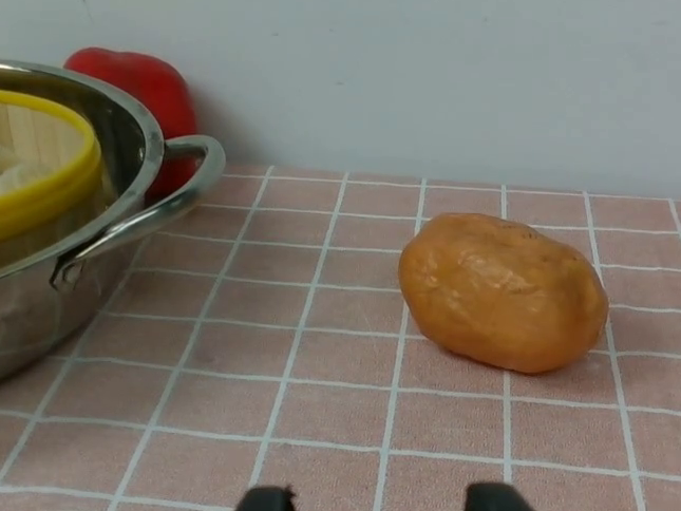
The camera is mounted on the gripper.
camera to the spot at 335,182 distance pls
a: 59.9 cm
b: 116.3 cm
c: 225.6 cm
a: 59.9 cm
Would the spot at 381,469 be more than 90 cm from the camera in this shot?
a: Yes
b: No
b: No
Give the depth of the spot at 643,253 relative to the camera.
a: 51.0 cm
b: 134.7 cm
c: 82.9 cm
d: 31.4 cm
a: 51.0 cm
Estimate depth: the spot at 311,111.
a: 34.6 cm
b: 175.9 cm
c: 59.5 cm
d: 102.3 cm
c: 59.5 cm
